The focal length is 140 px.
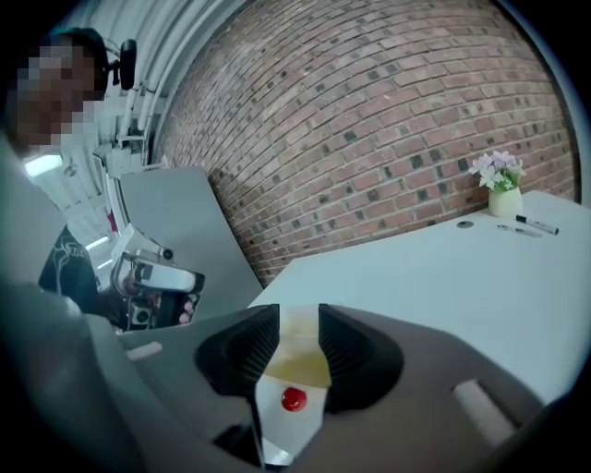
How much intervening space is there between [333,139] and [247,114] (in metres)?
0.47

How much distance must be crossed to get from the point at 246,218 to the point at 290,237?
1.012 ft

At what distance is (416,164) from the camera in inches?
13.97

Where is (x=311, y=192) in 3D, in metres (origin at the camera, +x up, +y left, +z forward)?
(0.181, -0.068, 0.568)

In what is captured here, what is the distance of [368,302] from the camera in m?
0.28

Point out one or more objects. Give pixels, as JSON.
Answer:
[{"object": "holder", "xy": [296, 365]}]

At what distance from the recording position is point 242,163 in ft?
2.19

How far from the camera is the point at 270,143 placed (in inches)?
22.06

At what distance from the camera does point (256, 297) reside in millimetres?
836

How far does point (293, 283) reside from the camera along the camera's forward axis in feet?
1.65

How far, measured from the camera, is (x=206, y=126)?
680 mm

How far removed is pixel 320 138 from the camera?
1.524 ft

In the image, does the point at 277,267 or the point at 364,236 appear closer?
the point at 364,236

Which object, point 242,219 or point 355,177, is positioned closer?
point 355,177

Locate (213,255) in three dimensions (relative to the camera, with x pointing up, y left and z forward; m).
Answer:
(-0.105, 0.438, 0.685)

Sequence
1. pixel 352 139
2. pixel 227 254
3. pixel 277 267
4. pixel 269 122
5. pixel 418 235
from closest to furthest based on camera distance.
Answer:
pixel 418 235, pixel 352 139, pixel 269 122, pixel 227 254, pixel 277 267

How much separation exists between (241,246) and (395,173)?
0.95 metres

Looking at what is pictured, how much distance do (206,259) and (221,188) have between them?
45.7 cm
